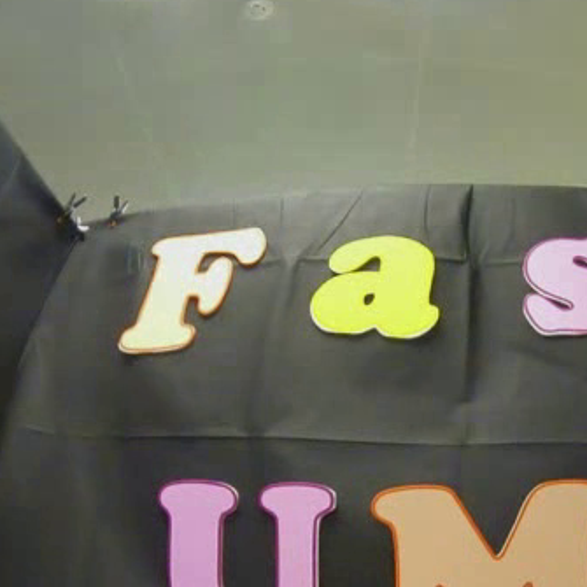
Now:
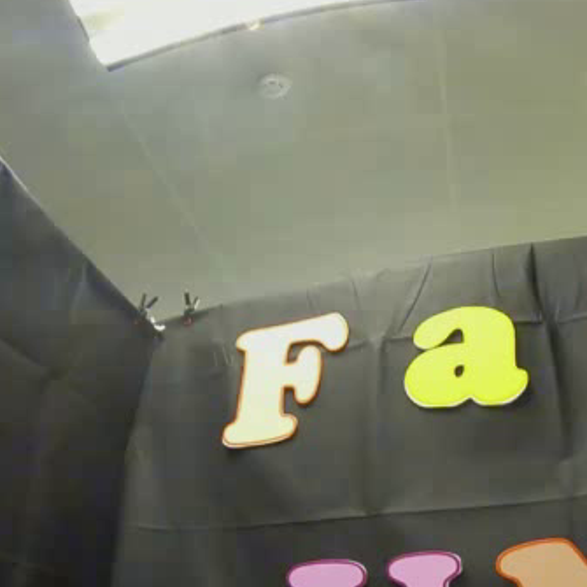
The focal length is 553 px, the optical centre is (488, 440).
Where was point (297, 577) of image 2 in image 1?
[168, 495]
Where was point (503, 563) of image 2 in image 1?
[380, 504]
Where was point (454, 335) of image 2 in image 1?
[371, 263]
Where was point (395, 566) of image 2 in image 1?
[268, 495]
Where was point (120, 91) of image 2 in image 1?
[108, 2]
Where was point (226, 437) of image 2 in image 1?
[123, 341]
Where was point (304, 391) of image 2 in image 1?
[207, 302]
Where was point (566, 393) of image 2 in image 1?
[476, 337]
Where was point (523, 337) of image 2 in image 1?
[442, 274]
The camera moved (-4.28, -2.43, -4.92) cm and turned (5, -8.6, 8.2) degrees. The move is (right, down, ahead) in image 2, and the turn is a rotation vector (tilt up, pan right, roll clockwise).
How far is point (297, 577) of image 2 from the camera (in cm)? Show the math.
Same point in image 1: (168, 495)
Lens distortion: too large to triangulate
Depth by eye ≈ 87.2 cm
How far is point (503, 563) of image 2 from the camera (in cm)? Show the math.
Same point in image 1: (380, 504)
Lens distortion: too large to triangulate
Depth by eye ≈ 84.0 cm
